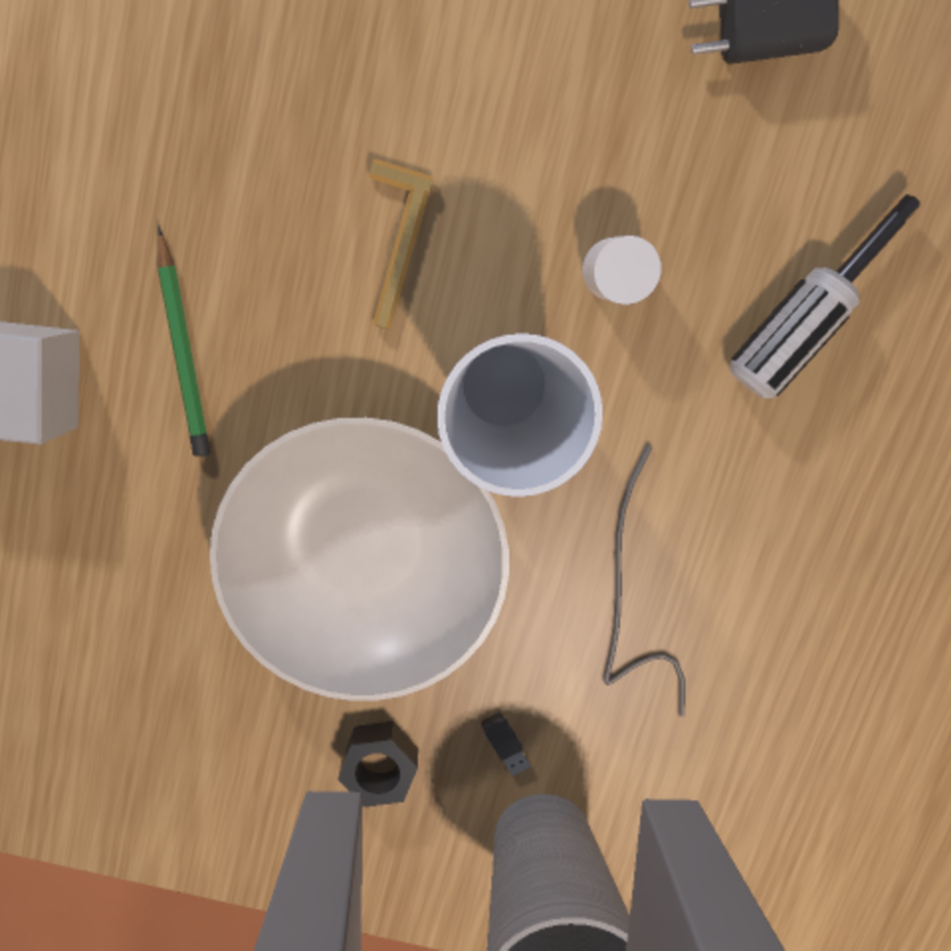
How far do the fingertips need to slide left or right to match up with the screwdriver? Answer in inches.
6.7in right

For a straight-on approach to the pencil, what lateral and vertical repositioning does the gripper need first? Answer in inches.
5.1in left; 0.6in up

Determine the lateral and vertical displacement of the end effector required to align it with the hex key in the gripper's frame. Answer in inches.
0.7in left; 2.7in up

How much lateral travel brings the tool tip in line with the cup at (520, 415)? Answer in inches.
1.5in right

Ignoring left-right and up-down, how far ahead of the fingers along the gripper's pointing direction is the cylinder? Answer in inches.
12.7in

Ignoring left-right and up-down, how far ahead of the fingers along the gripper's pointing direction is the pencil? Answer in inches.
13.7in

